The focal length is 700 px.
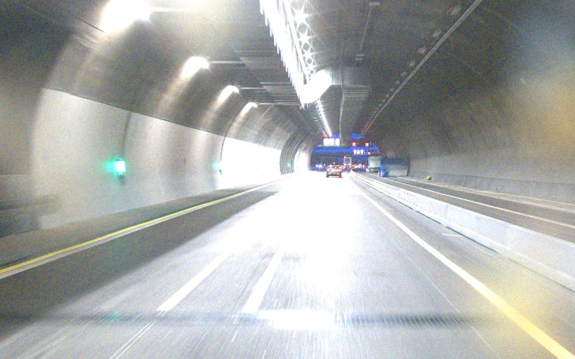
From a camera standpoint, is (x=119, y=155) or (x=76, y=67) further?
(x=119, y=155)

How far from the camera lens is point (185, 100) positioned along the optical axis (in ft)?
93.2

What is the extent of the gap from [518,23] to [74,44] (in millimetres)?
16944

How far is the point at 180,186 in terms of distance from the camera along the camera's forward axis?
30472 mm

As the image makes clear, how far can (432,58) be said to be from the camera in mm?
39431

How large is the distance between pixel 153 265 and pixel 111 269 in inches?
26.1

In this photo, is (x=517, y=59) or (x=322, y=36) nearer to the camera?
(x=517, y=59)

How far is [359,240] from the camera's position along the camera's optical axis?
14976mm

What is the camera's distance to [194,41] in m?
23.7

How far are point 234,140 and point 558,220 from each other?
94.7 feet

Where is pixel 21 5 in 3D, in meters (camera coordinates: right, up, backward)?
(-4.75, 2.97, -12.92)

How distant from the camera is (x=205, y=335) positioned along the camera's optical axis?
6463 mm

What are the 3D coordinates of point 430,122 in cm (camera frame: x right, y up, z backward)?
(1272, 483, -6201)

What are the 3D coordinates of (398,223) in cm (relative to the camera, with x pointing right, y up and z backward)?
(300, -114, -1887)

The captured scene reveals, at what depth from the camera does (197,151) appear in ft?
114

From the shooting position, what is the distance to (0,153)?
15.7m

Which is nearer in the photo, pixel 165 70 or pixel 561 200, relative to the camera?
pixel 165 70

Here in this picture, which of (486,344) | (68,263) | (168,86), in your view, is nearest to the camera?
(486,344)

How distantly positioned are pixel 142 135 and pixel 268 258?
13799 mm

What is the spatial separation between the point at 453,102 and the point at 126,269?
128ft

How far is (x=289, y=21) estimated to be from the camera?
2897cm

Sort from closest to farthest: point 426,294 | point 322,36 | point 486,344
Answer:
point 486,344 → point 426,294 → point 322,36

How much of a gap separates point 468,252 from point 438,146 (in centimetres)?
5420
